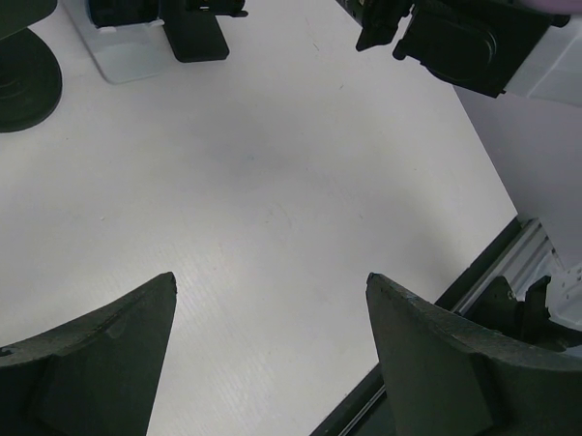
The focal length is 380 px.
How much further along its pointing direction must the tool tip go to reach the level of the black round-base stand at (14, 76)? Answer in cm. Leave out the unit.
23.8

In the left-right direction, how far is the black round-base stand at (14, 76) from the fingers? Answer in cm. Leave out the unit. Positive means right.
-22.9

